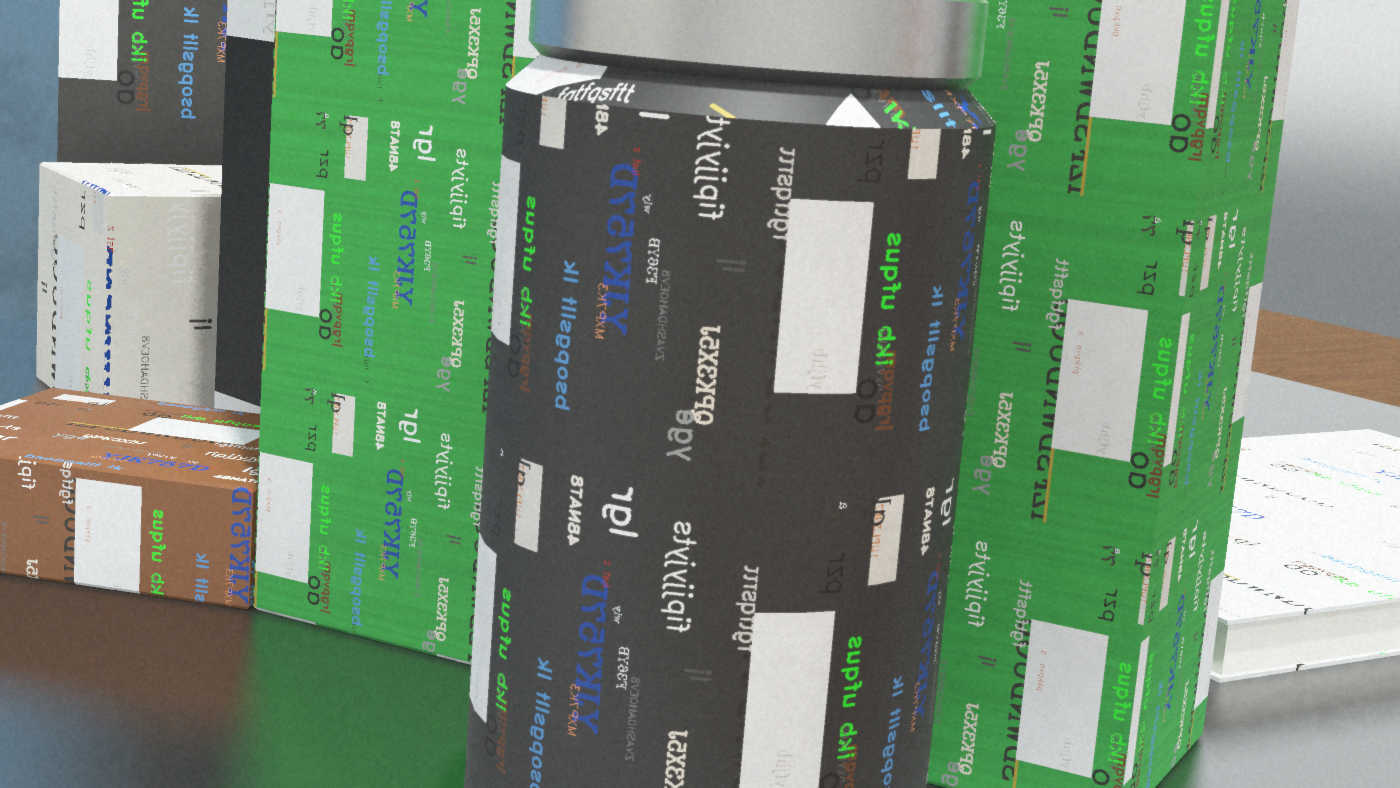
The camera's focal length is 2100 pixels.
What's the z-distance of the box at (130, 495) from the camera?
46.1 cm

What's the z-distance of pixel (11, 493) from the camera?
46.7 cm

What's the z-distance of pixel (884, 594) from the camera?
31.2 cm

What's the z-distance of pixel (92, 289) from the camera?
61.4 cm

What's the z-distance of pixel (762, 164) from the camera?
29.0 cm

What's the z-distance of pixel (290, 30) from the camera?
43.4 cm

